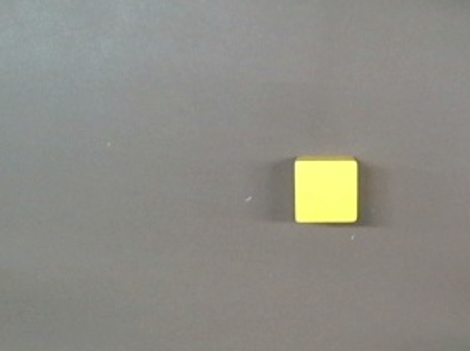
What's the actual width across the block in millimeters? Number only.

50

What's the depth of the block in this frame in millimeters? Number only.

534

